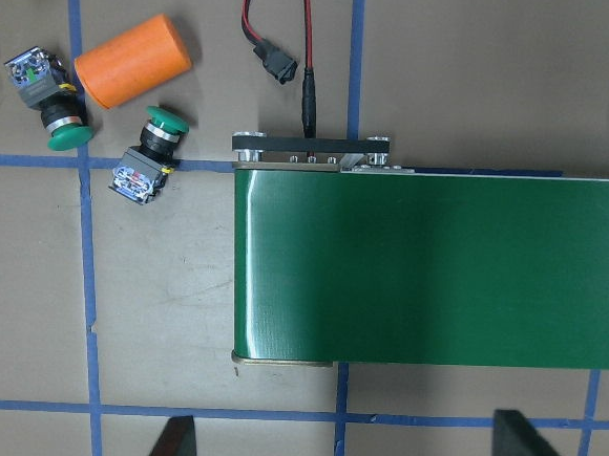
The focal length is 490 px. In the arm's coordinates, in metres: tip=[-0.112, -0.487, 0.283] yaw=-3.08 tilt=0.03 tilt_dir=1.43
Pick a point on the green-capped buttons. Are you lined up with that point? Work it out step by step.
Green-capped buttons: at (67, 127)
Where the gripper would land: (321, 283)
Error right in the picture ~ -0.206 m
Error up in the picture ~ 0.127 m
Picture right, in the arm's axes = (cos(yaw), sin(yaw)) = (cos(-3.08), sin(-3.08)) = (-0.998, -0.062)
Picture up, in the arm's axes = (-sin(yaw), cos(yaw)) = (0.062, -0.998)
Move = error right * picture right + error up * picture up = -0.206 * (-0.998, -0.062) + 0.127 * (0.062, -0.998) = (0.213, -0.114) m
Target = tip + move = (-0.112, -0.487) + (0.213, -0.114) = (0.101, -0.601) m
Distance to move = sqrt(0.213**2 + (-0.114)**2) = 0.242 m
Lined up (within 0.02 m)? 0.242 >= 0.02, so no
